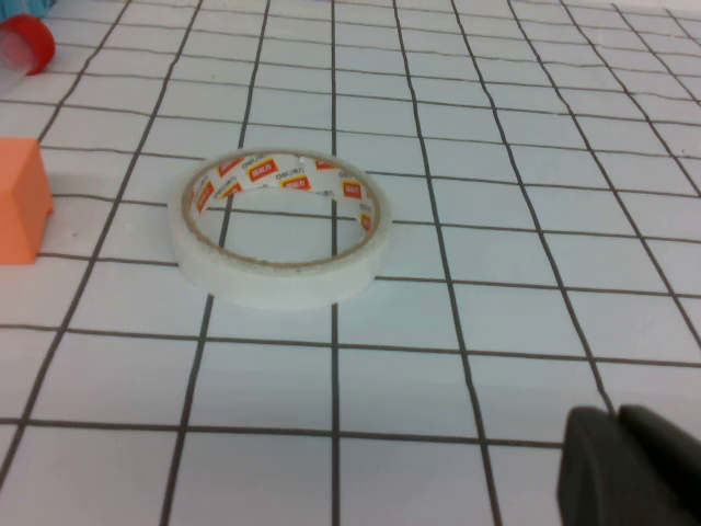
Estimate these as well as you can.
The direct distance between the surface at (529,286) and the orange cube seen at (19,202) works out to 0.20 m.
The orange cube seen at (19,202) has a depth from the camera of 0.24 m.
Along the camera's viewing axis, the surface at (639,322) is 0.27 m out.
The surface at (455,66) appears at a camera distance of 0.45 m.
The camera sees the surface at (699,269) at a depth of 0.31 m.
